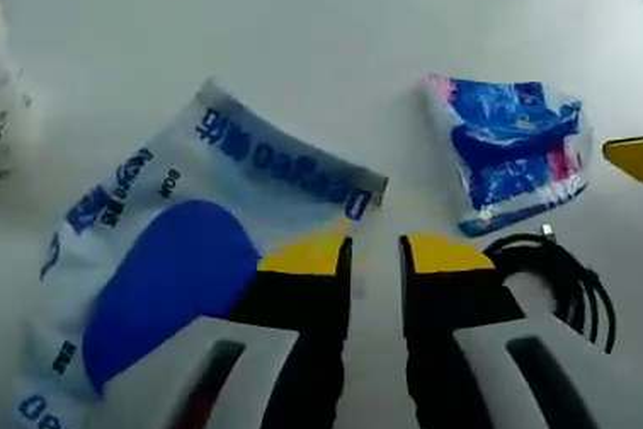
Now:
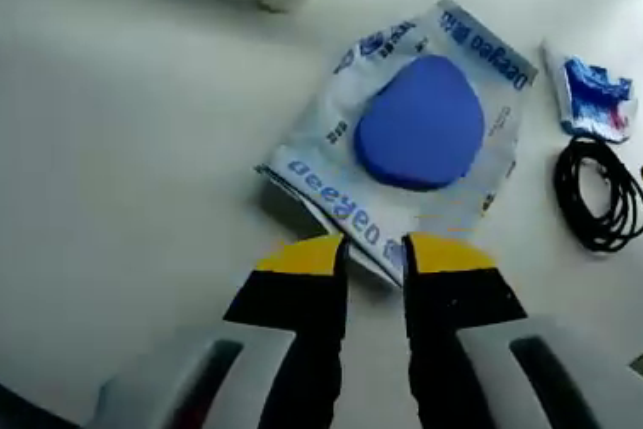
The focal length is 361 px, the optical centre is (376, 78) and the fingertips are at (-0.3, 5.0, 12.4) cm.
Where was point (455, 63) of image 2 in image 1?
[223, 205]
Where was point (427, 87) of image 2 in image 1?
[177, 259]
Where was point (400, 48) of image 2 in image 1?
[135, 201]
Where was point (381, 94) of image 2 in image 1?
[108, 290]
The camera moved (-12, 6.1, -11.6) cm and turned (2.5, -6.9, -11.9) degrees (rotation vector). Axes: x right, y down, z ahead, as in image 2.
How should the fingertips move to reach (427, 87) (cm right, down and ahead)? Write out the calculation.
In image 1: (177, 259)
Lens distortion: too large to triangulate
Depth ≈ 24.0 cm
Right of the camera = (x - centre x) * depth / focal length = (427 - 376) * 24.0 / 361 = 3.4 cm
Down from the camera = (y - centre y) * depth / focal length = (87 - 78) * 24.0 / 361 = 0.6 cm
Offset = (right, down, depth) - fingertips = (3.4, 0.6, 24.0) - (-0.3, 5.0, 12.4) = (3.7, -4.4, 11.6) cm
Would closing now pinch that exact spot? no
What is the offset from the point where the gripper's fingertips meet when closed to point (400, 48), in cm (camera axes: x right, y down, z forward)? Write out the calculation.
In image 1: (135, 201)
Lens distortion: too large to triangulate
Depth ≈ 25.5 cm
Right of the camera = (x - centre x) * depth / focal length = (400 - 376) * 25.5 / 361 = 1.7 cm
Down from the camera = (y - centre y) * depth / focal length = (48 - 78) * 25.5 / 361 = -2.1 cm
Offset = (right, down, depth) - fingertips = (1.7, -2.1, 25.5) - (-0.3, 5.0, 12.4) = (2.0, -7.1, 13.1) cm
Would closing now pinch that exact spot? no
